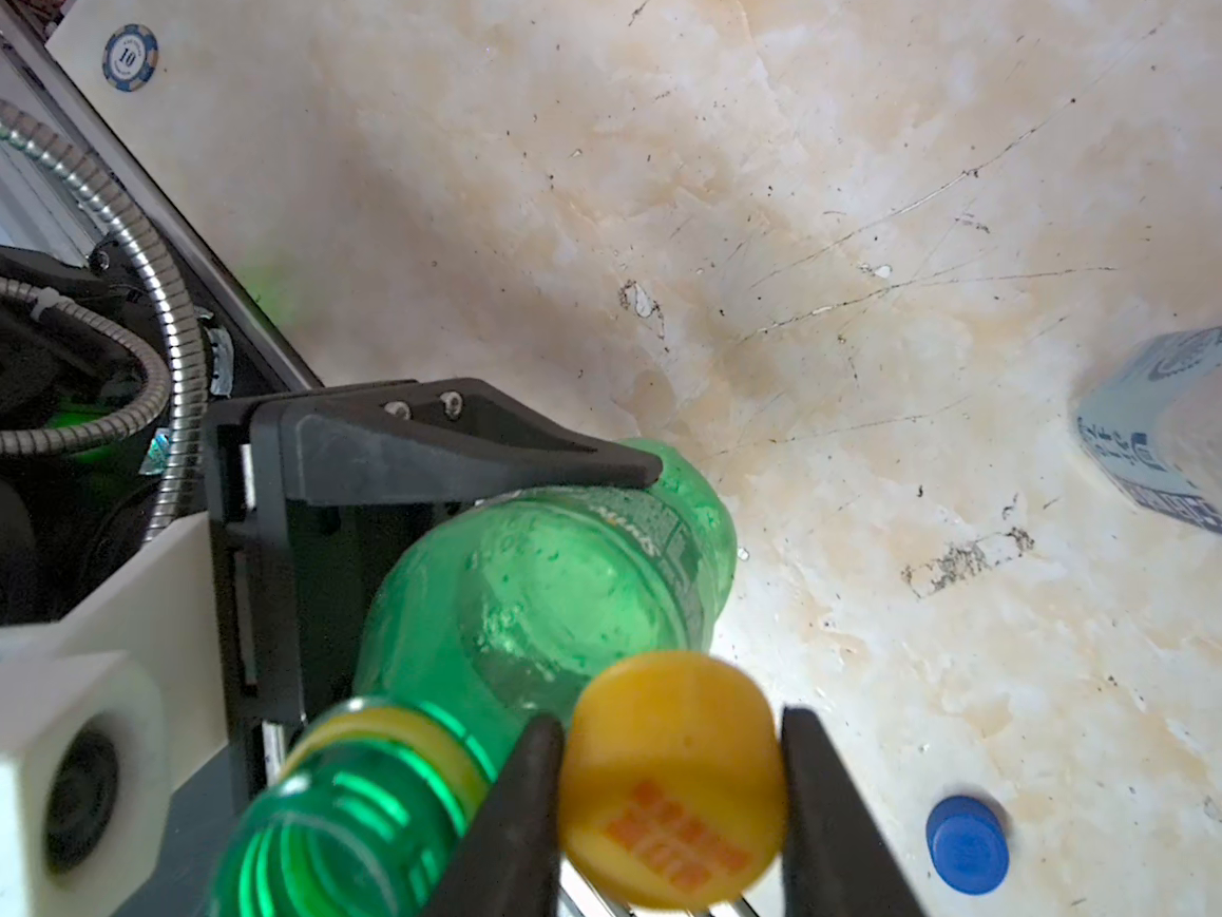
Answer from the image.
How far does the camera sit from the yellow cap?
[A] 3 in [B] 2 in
A
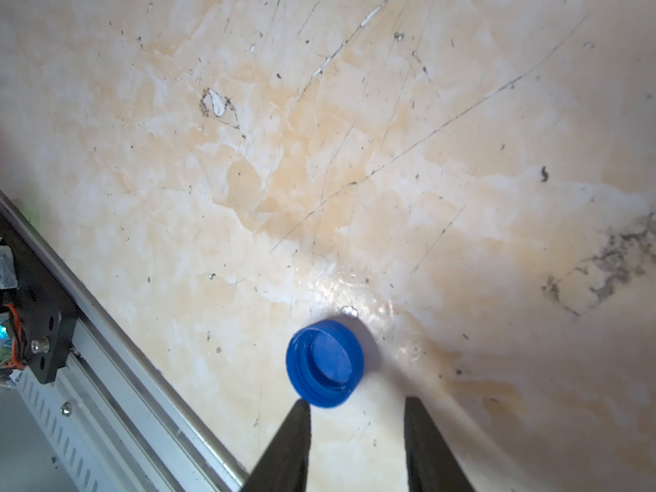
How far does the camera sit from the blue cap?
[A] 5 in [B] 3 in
A
